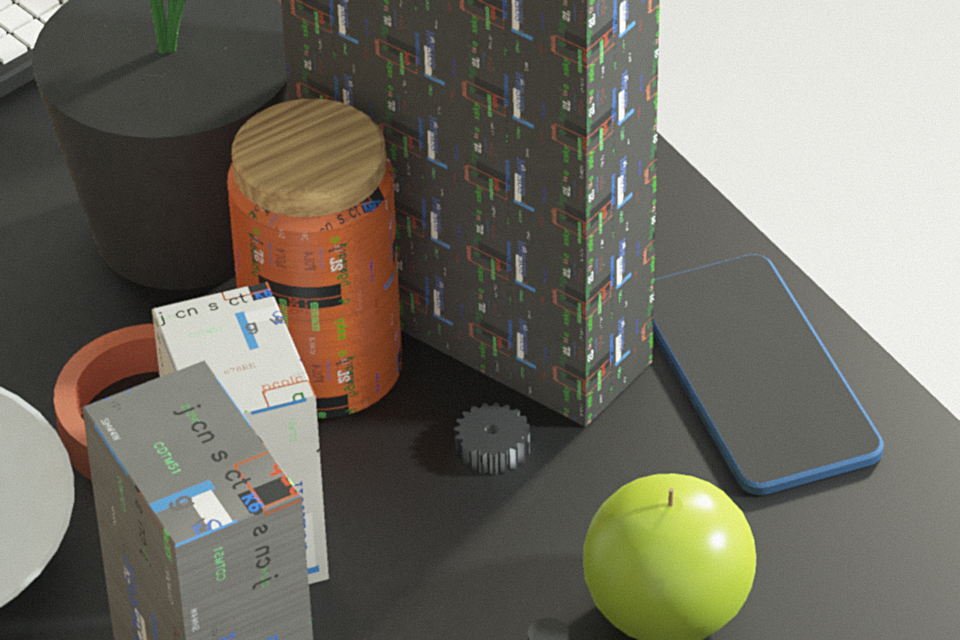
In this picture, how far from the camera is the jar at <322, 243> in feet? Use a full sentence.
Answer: The jar at <322, 243> sits 5.4 feet from the camera.
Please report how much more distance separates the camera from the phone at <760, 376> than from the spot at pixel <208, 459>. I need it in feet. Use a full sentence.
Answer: The range offset of the phone at <760, 376> beyond the spot at pixel <208, 459> is 0.9 feet.
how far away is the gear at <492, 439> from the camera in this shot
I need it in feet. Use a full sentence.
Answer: The range from the camera to the gear at <492, 439> is 5.6 feet.
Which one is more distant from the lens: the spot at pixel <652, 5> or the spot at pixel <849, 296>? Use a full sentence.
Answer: Of the spot at pixel <652, 5> and the spot at pixel <849, 296>, the camera is farther from the spot at pixel <849, 296>.
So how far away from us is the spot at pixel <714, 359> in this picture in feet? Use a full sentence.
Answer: Looking through the camera, the spot at pixel <714, 359> is about 5.8 feet away.
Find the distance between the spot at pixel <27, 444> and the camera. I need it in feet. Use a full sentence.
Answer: The z-distance from the camera to the spot at pixel <27, 444> is 5.6 feet.
